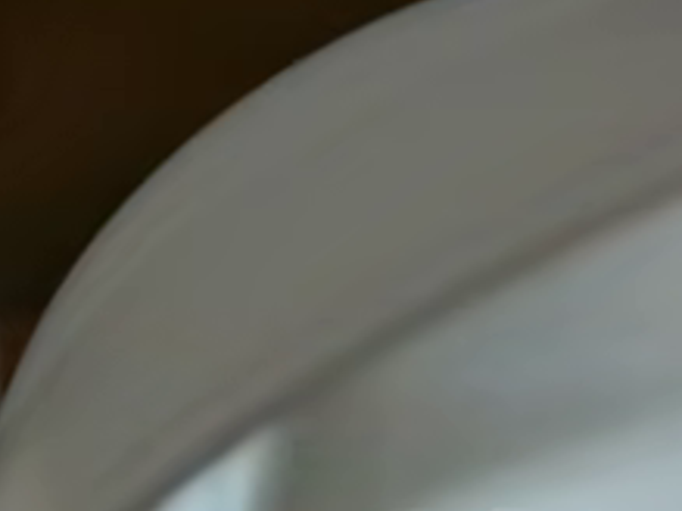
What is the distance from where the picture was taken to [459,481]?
10.1 cm

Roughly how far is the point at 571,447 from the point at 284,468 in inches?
1.04

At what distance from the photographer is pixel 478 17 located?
0.272 feet

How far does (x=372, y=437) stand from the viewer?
96mm

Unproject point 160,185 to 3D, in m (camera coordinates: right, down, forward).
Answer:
(-0.015, -0.006, 0.084)

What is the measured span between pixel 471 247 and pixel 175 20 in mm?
30

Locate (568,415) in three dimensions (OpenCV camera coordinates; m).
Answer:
(0.020, 0.015, 0.099)

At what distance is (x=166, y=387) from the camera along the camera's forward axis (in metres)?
0.087

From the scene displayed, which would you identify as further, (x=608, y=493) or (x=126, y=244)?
(x=608, y=493)

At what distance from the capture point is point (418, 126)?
8.3 cm

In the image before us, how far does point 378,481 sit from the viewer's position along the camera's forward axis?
99mm

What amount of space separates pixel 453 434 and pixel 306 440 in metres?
0.013

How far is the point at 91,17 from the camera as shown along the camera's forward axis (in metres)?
0.076

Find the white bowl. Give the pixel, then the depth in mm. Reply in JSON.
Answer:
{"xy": [562, 334], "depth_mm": 94}

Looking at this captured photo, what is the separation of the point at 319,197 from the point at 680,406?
41 millimetres

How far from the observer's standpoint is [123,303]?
0.084 meters

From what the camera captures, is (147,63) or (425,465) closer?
(147,63)
